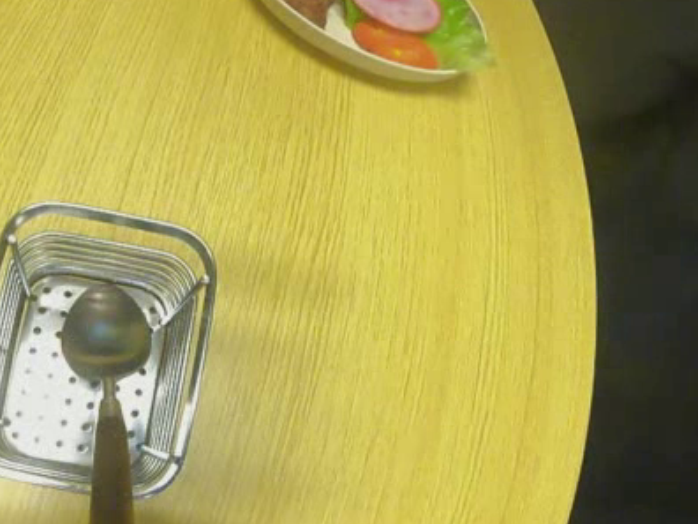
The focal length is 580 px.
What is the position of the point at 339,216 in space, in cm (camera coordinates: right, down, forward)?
(-0.5, -3.0, 33.7)

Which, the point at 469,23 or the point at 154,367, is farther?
the point at 469,23

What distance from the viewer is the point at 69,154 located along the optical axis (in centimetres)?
28.8

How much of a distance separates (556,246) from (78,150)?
0.32m

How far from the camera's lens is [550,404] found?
358 millimetres

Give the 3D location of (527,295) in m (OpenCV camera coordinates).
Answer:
(0.122, 0.020, 0.376)

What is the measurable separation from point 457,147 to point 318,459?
252mm

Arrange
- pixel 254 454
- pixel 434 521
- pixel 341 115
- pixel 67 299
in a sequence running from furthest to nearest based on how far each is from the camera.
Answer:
pixel 341 115 → pixel 434 521 → pixel 254 454 → pixel 67 299

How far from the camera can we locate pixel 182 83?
0.34m

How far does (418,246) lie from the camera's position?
0.35 metres

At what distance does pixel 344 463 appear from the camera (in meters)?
0.29

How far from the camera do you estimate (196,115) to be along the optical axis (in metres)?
0.33

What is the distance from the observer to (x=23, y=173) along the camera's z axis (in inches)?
10.75

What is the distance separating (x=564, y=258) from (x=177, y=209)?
27.4 centimetres

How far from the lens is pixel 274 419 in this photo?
0.923 feet

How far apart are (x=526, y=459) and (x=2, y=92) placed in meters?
0.41

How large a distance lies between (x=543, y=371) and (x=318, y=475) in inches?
6.82

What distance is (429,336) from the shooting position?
0.33 m

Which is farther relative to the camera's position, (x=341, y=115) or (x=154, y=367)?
(x=341, y=115)

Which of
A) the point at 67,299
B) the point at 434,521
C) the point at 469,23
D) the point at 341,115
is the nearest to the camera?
the point at 67,299

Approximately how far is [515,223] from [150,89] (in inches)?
10.05

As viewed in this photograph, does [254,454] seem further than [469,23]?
No

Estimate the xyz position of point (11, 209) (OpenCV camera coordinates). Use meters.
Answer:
(-0.171, -0.037, 0.264)
